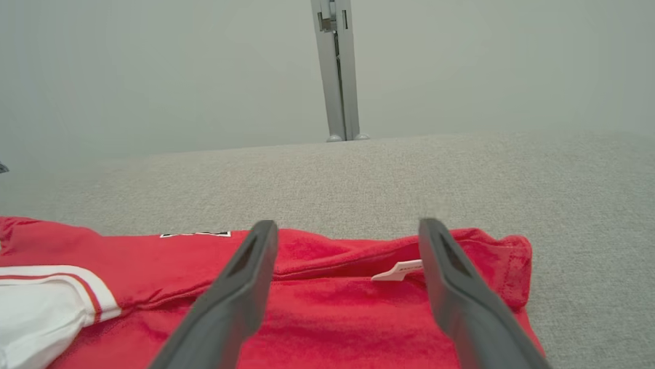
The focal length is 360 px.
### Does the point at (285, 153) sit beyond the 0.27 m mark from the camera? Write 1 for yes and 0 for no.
1

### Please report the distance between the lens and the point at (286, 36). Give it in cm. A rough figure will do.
77 cm

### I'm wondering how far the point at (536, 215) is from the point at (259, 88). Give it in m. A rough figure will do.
0.67 m

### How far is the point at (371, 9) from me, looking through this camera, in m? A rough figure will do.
0.72 m

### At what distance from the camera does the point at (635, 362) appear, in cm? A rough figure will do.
19 cm

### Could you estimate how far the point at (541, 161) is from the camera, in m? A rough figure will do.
0.39 m

